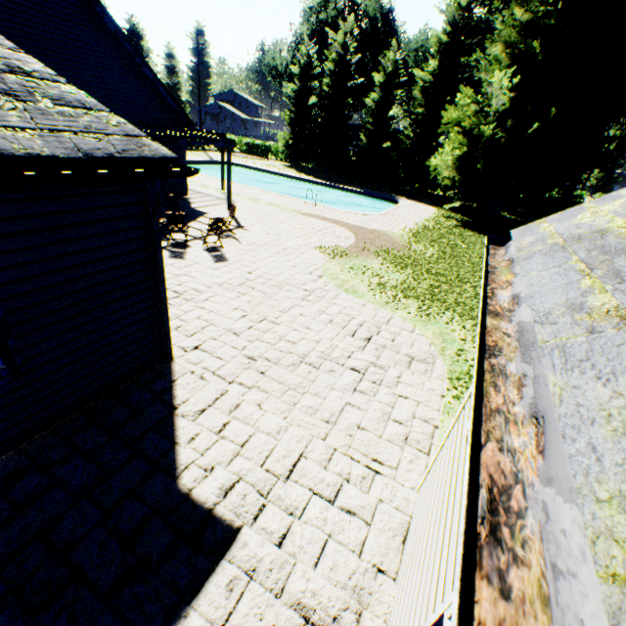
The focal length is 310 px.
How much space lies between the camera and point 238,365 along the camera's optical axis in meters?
6.03

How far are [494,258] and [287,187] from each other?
31417mm

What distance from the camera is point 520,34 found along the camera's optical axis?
19.0 metres

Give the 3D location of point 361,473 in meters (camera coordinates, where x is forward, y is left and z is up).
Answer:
(4.44, -0.69, -2.28)

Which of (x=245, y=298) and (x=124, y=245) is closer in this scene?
(x=124, y=245)

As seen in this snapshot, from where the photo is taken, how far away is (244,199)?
18.8 m

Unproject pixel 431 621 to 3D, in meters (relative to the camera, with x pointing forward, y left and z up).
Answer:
(1.94, -0.74, -1.91)

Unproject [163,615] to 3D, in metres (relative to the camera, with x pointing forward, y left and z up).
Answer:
(2.92, 1.39, -2.82)

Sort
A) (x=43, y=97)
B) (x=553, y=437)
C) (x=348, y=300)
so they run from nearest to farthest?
1. (x=553, y=437)
2. (x=43, y=97)
3. (x=348, y=300)

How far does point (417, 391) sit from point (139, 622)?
5039 mm

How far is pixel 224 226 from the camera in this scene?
12.4 meters

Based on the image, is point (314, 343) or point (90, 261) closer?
point (90, 261)

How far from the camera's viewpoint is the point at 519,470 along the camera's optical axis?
97cm

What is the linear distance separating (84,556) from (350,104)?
40.5m

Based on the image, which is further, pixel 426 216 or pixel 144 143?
pixel 426 216

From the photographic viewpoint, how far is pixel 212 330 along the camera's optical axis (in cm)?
689

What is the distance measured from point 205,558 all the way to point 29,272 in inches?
146

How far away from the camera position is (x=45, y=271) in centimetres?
366

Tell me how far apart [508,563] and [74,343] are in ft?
16.8

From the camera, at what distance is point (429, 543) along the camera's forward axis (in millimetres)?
2730

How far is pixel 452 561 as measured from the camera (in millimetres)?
2031

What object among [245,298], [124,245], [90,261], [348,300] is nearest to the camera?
[90,261]

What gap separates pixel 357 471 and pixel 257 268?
23.7 feet
